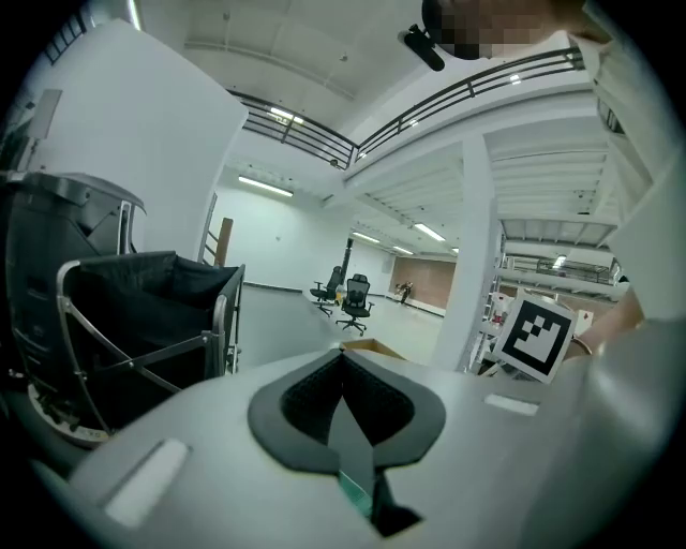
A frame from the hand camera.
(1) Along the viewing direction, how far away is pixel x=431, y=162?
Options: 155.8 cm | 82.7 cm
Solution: 155.8 cm
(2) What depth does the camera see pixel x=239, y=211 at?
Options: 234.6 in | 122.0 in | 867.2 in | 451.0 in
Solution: 122.0 in
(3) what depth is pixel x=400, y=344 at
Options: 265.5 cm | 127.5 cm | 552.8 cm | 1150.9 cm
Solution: 265.5 cm
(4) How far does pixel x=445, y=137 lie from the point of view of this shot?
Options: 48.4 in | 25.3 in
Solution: 48.4 in
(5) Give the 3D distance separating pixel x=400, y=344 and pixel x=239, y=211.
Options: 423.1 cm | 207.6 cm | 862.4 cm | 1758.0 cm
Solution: 423.1 cm
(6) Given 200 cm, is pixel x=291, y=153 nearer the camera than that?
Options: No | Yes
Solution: No
